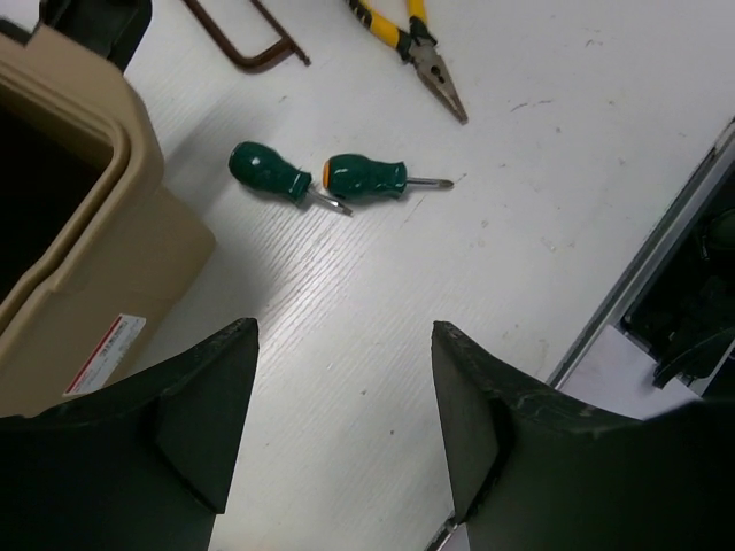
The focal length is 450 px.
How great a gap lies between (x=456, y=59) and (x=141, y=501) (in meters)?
0.386

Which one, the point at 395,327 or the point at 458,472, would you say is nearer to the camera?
the point at 458,472

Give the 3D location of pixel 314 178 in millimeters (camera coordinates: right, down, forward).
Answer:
(-35, -79, 354)

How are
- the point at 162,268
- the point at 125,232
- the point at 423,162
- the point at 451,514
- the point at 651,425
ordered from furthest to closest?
the point at 423,162 → the point at 451,514 → the point at 162,268 → the point at 125,232 → the point at 651,425

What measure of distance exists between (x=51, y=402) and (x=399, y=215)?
0.826 ft

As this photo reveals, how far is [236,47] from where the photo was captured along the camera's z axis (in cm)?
37.0

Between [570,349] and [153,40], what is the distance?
416 millimetres

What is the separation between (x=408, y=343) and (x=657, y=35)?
334 millimetres

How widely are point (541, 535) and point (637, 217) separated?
1.165ft

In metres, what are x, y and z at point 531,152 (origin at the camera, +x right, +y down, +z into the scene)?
(0.138, -0.102, 0.358)

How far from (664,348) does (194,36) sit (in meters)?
0.445

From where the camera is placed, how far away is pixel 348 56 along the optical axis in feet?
1.213

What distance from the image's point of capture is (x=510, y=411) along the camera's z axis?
0.074 m

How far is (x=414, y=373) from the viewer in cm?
33.2

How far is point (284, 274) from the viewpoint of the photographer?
342 mm

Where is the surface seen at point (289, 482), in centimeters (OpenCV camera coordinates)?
(-4.9, 14.5, 32.0)

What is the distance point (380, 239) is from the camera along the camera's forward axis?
34.7 centimetres

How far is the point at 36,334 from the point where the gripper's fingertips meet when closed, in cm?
12.5

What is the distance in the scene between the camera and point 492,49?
37.1 centimetres

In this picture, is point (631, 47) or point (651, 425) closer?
point (651, 425)

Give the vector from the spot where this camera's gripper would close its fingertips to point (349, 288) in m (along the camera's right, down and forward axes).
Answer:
(-0.002, -0.010, 0.191)

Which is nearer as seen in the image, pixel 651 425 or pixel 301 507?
pixel 651 425

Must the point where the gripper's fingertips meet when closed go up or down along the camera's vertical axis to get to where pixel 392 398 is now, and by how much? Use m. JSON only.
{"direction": "down", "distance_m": 0.070}

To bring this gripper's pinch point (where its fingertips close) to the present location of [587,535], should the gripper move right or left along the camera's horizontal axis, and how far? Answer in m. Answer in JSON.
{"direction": "right", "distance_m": 0.033}

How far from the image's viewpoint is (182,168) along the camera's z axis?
1.162ft

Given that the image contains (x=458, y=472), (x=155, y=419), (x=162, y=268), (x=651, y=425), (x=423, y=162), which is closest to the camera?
(x=651, y=425)

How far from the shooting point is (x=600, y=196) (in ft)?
1.159
